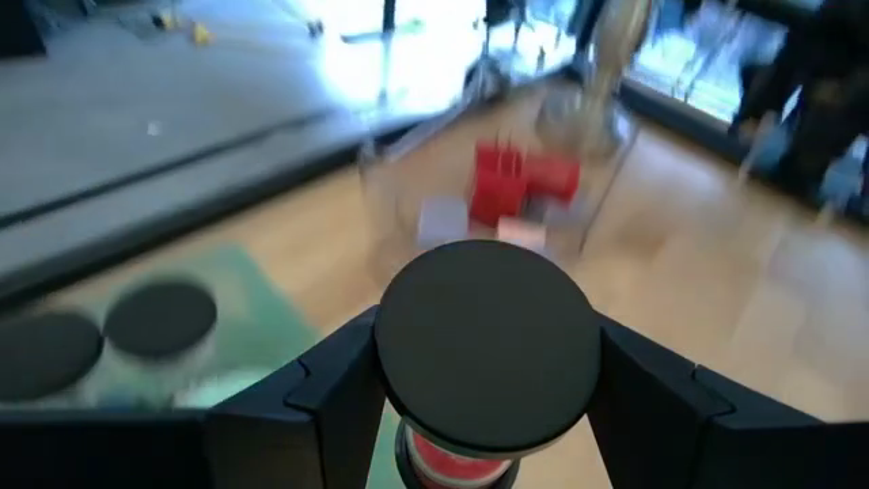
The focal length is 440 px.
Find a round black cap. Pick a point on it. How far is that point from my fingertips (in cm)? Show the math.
Where the fingertips would meet: at (479, 325), depth ≈ 11.0 cm
Round black cap: at (485, 345), depth ≈ 8.8 cm
Forward = object depth − fingertip depth = 8.8 − 11.0 = -2.2 cm
Right of the fingertips ≈ -0.1 cm
Down from the fingertips ≈ 0.0 cm
Distance = √(forward² + right² + down²) = √((-2.2)² + (-0.1)² + 0.0²) = 2.2 cm
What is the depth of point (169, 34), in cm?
243.1
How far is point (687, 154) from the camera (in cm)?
62.5
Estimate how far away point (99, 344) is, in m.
0.19
